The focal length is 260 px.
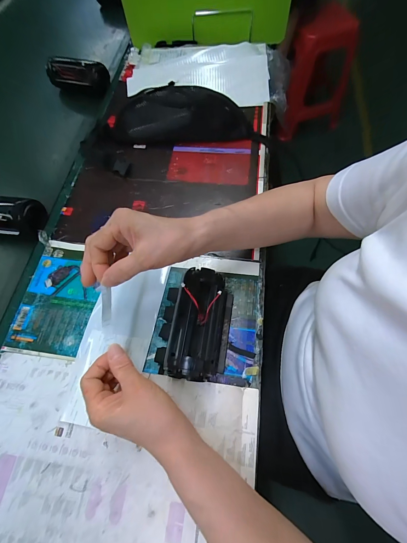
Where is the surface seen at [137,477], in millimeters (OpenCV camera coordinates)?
(-80, 250, 314)

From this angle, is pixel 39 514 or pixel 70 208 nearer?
pixel 39 514

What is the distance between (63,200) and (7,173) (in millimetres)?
996

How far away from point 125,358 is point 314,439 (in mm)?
277

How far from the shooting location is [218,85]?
57.9 cm

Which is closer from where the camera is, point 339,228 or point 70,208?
point 339,228

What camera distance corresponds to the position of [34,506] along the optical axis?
312 mm

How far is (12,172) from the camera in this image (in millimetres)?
1204

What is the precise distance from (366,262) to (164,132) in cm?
48.2

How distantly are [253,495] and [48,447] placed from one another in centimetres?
26.2

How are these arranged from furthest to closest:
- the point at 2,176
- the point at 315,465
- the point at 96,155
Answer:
the point at 2,176 > the point at 96,155 > the point at 315,465

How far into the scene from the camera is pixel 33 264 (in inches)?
17.58

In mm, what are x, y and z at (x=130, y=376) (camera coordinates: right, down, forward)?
(-77, 112, 276)

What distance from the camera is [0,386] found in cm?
36.5

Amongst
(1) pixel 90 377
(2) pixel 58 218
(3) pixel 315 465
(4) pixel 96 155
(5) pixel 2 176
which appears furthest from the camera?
(5) pixel 2 176

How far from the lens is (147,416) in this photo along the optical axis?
0.25 meters

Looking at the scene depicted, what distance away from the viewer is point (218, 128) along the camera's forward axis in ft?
1.73

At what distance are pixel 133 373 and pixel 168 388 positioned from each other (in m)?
0.09

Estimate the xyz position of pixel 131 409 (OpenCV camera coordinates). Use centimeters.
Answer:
(-7.1, 13.6, 25.5)

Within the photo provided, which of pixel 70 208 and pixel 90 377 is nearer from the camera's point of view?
pixel 90 377

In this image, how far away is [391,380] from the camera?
0.20m

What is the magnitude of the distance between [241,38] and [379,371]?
0.92 m

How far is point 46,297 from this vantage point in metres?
0.42
